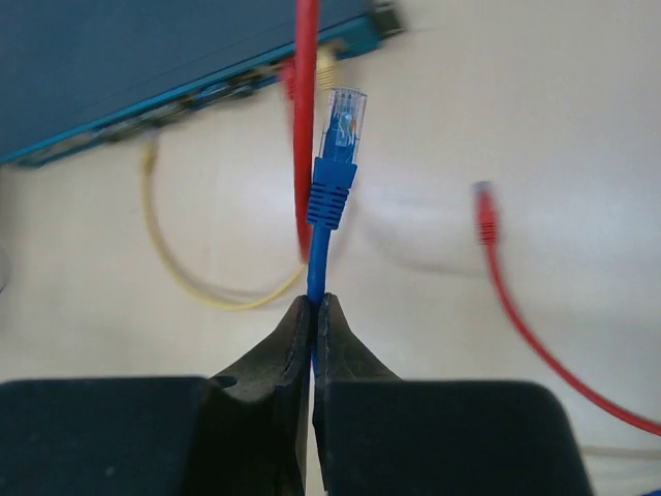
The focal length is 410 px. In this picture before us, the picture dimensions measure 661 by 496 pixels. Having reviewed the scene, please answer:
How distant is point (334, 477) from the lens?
0.029 meters

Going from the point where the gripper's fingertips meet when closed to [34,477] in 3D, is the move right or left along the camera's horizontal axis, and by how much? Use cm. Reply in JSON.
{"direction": "left", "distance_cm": 1.7}

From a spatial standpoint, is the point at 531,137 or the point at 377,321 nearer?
the point at 531,137

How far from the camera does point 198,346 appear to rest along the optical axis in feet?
1.285

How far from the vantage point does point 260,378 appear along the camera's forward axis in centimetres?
7.5

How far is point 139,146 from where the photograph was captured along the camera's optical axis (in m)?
0.413

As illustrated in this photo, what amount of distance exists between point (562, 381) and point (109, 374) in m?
0.436

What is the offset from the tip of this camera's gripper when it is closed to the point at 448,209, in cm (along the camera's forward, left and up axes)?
(14.7, -9.0, 5.0)

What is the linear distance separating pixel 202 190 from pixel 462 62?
0.812 feet

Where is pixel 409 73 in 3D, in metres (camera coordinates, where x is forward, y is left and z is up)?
(0.304, -0.058, 0.133)

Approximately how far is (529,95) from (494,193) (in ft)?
0.226

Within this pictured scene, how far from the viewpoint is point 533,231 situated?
0.275 metres

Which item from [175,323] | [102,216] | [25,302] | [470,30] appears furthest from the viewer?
[25,302]

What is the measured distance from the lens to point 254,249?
0.363 m

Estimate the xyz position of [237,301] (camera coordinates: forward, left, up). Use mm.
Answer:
(372, 87, -46)

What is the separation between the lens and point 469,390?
0.109ft

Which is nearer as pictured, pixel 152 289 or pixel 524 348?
pixel 524 348

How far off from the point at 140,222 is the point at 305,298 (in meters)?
0.341

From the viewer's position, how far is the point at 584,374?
264 mm

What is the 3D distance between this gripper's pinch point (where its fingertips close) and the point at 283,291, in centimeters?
20.8

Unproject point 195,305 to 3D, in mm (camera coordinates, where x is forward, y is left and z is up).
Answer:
(392, 132, -52)

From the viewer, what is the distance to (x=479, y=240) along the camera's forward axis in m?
0.288

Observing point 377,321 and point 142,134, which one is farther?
point 142,134

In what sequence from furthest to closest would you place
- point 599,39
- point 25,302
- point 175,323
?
point 25,302
point 175,323
point 599,39

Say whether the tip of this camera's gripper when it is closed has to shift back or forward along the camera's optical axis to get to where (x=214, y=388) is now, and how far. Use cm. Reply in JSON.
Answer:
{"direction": "back", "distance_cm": 11.4}

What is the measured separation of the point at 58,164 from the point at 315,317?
0.477 meters

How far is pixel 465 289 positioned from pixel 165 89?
11.53 inches
